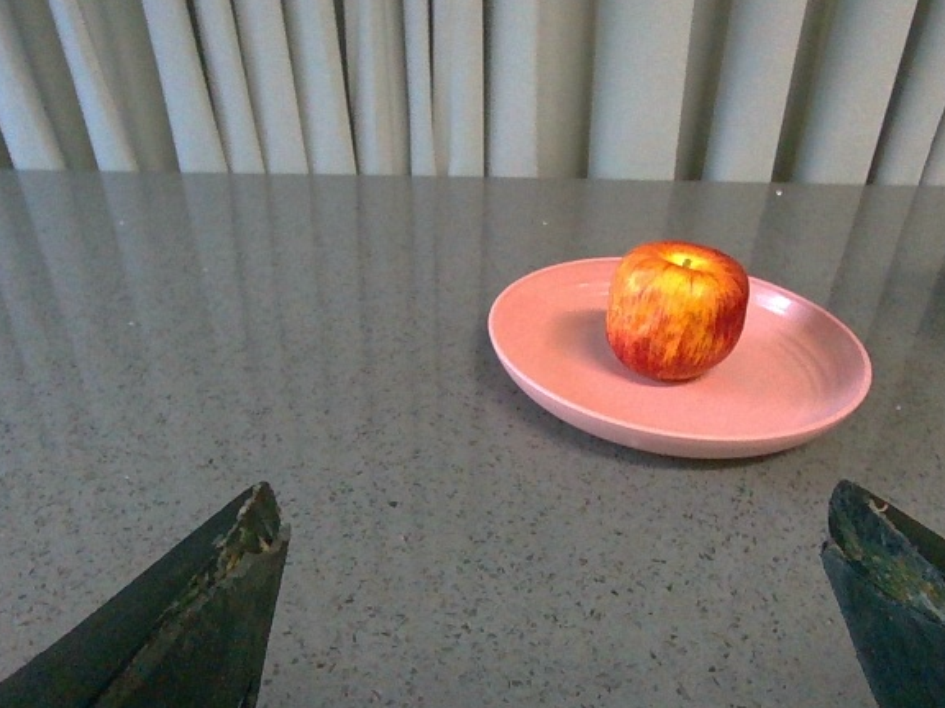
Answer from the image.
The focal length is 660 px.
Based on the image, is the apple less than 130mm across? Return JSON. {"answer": true}
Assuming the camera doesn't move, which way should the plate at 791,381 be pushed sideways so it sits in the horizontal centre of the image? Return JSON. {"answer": "left"}
